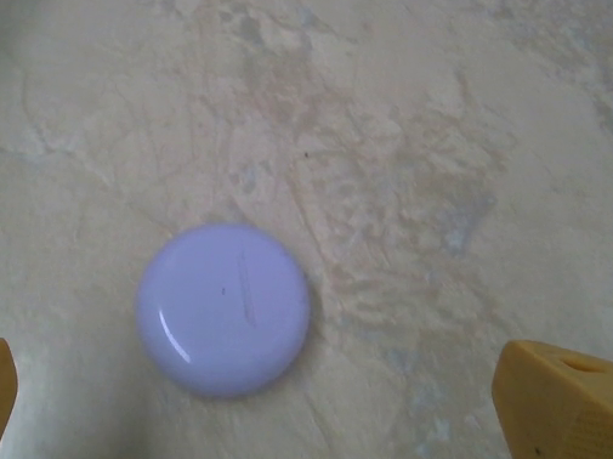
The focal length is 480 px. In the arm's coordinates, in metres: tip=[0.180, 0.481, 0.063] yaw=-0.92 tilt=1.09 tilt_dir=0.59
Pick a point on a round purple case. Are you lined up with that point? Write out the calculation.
Round purple case: at (222, 309)
Going straight down, the gripper lands at: (233, 409)
Offset right in the image ≈ -0.005 m
Offset up in the image ≈ 0.021 m
Image right, in the arm's axes = (cos(yaw), sin(yaw)) = (cos(-0.92), sin(-0.92)) = (0.606, -0.796)
Image up, in the arm's axes = (-sin(yaw), cos(yaw)) = (0.796, 0.606)
Move = offset right × image right + offset up × image up = -0.005 × (0.606, -0.796) + 0.021 × (0.796, 0.606) = (0.014, 0.017) m
Goal = tip + move = (0.180, 0.481) + (0.014, 0.017) = (0.194, 0.498) m
Distance to move = √(0.014² + 0.017²) = 0.022 m
Lined up (within 0.02 m)? 0.022 ≥ 0.02, so no
